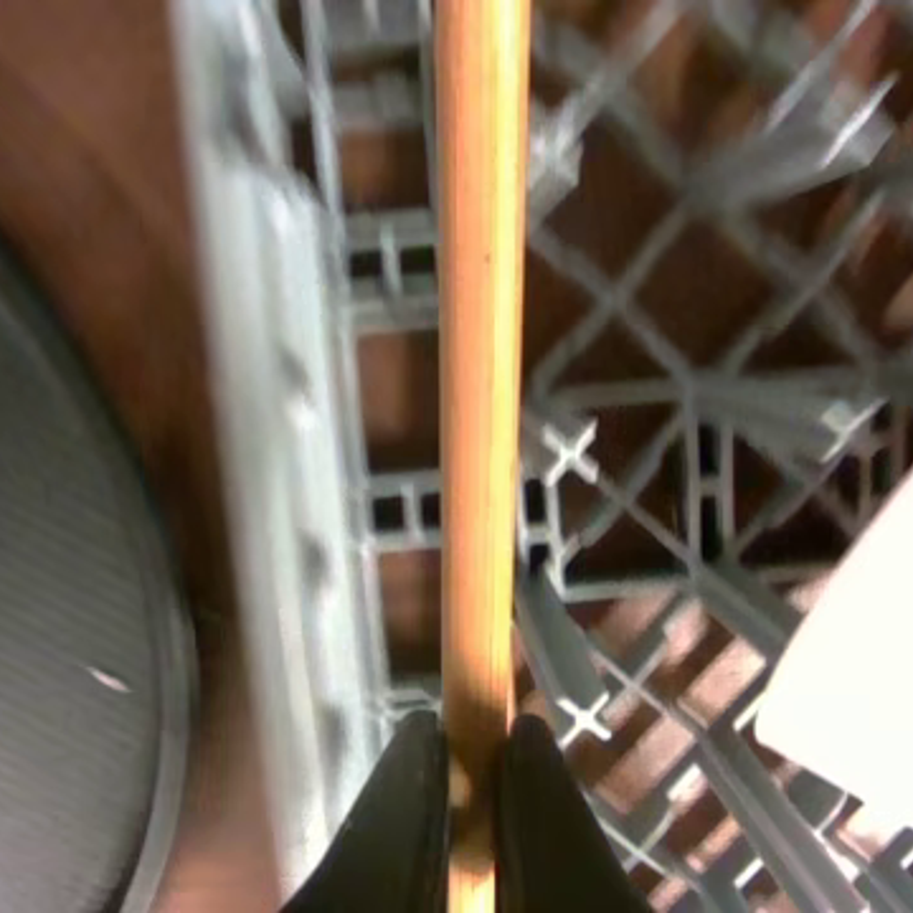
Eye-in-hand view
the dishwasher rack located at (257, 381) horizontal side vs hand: left
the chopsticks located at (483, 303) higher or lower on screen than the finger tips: higher
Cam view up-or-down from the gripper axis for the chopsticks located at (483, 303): up
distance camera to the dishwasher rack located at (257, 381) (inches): 6
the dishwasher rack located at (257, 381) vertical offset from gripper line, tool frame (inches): 1 up
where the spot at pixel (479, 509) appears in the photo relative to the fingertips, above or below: above
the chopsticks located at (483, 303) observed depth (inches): 3
